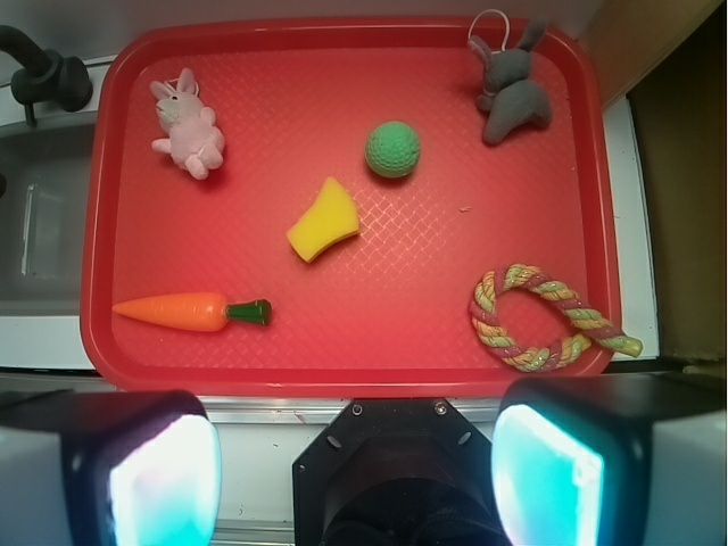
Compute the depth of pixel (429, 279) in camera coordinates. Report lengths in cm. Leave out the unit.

29.4

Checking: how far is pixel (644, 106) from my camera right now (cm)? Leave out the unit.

29.1

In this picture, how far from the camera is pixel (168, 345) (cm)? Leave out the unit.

29.6

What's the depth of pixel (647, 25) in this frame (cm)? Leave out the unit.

23.3

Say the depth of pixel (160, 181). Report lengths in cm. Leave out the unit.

30.9

